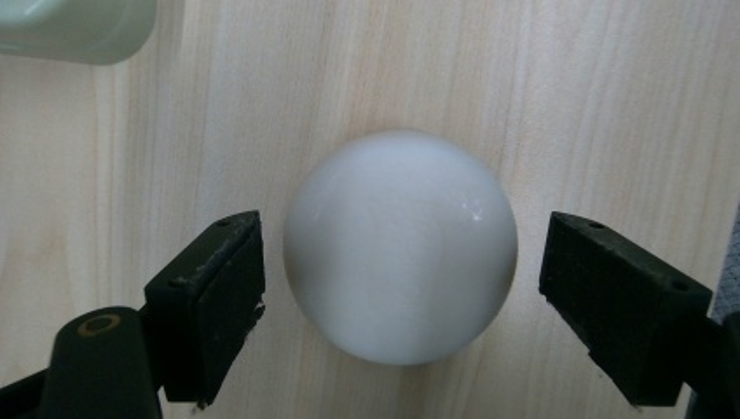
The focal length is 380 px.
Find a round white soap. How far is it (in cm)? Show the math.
Location: (398, 245)
Opposite edges: (400, 131), (400, 364)
Apparent span = 364 - 131 = 233 px
Real span: about 6.2 cm
Depth = focal length * real span / apparent span = 380 * 6.2 / 233 = 10.1 cm
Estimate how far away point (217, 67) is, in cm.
12.9
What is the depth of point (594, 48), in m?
0.125
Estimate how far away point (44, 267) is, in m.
0.139
